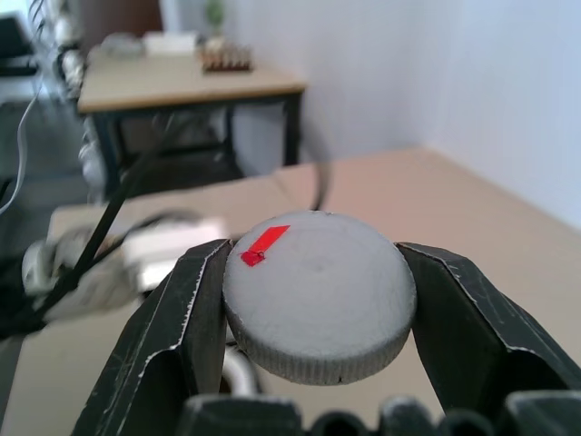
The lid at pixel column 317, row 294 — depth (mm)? 84mm
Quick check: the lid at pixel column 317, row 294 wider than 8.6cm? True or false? false
